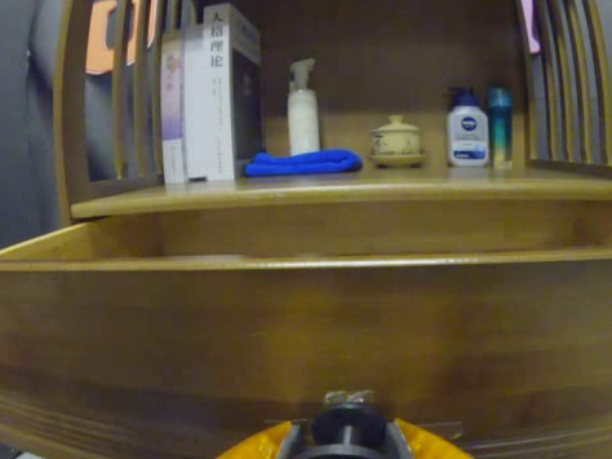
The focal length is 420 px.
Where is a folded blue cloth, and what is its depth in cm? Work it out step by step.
Location: (302, 164)
Endpoints: (244, 165), (361, 161)
Size in pixels = √((361 - 244)² + (165 - 161)²) = 117 px
Real size ≈ 14.4 cm
Depth = focal length × real size / size in pixels = 420 × 14.4 / 117 = 51.7 cm
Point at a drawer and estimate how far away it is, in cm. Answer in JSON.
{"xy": [366, 329], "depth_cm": 15.0}
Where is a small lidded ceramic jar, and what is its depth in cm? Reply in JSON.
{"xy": [395, 140], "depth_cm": 54.8}
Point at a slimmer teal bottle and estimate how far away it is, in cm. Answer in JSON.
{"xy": [500, 127], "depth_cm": 58.8}
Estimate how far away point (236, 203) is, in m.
0.316
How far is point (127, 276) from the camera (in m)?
0.145
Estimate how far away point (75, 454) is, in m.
0.168
